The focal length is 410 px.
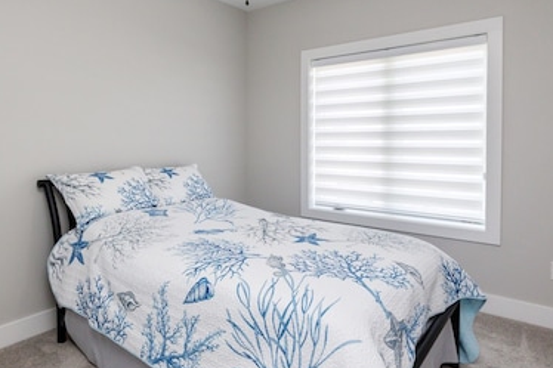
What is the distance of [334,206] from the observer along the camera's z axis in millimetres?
3718

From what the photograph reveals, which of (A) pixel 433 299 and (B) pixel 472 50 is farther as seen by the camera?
(B) pixel 472 50

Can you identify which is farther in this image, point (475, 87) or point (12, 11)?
point (475, 87)

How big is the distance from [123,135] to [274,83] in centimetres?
160

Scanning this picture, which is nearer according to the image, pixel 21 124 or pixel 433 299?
pixel 433 299

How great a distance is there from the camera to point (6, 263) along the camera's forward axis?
2.33 m

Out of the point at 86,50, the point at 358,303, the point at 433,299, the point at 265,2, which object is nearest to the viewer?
the point at 358,303

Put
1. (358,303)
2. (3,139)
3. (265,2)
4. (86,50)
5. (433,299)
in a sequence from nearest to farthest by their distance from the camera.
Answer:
(358,303)
(433,299)
(3,139)
(86,50)
(265,2)

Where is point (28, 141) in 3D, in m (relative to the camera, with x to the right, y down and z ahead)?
(-1.54, -0.27, 2.38)

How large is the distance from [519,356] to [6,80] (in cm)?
335

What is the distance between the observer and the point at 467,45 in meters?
3.01

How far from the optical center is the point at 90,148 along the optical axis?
8.98 feet

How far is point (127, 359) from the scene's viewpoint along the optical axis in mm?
1911

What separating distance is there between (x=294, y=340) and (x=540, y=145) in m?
2.32

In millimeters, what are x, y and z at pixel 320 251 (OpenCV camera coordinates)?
(184, 305, 1883)

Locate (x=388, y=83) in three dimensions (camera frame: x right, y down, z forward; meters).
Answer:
(0.85, -0.79, 3.34)

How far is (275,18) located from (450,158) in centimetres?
201

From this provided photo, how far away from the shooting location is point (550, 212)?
9.31 feet

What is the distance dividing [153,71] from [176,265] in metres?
1.96

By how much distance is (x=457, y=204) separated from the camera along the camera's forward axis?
3145mm

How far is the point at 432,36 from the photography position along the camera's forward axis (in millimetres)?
3107

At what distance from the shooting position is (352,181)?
3589 millimetres

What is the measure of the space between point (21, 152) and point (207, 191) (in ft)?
4.14
